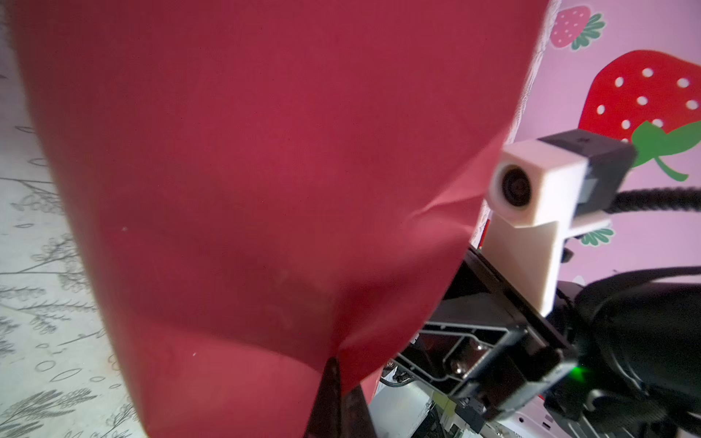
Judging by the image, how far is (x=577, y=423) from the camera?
183 millimetres

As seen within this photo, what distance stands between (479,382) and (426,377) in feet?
0.102

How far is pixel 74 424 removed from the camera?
0.473ft

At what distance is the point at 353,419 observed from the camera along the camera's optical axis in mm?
64

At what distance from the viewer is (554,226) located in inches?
4.44

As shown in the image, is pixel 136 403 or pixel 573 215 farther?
pixel 136 403

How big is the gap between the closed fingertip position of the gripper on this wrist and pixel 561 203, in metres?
0.115

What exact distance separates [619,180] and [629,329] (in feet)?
0.318

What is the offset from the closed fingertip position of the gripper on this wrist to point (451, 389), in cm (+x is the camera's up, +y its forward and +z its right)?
(-3.8, 5.2, 6.7)

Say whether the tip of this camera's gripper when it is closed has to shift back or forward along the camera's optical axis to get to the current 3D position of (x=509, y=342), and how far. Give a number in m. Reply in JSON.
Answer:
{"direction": "forward", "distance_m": 0.034}

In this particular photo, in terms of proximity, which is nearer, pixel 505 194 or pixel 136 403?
pixel 505 194

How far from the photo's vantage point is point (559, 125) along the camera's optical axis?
521 mm

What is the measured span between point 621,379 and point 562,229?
0.120 meters

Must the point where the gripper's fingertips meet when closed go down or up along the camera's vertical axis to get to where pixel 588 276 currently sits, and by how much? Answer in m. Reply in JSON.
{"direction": "down", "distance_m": 0.041}

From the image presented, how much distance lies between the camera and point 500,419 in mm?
142

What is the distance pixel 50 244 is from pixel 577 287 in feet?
1.084

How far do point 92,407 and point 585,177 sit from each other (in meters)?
0.283

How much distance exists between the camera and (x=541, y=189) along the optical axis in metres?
0.103

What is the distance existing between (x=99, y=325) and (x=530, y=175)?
231 millimetres

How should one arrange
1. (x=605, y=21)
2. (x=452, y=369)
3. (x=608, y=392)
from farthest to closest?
1. (x=605, y=21)
2. (x=608, y=392)
3. (x=452, y=369)

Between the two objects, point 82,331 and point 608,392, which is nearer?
point 82,331

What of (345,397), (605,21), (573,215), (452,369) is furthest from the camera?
(605,21)

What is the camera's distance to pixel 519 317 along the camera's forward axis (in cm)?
12.5

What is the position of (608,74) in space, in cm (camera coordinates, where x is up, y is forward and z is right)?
(27.6, 46.6, 50.9)

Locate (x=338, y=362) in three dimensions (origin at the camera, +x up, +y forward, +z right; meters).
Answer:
(-0.044, 0.087, -0.001)

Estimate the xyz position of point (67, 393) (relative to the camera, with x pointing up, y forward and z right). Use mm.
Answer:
(-86, 137, -154)

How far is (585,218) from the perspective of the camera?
0.114m
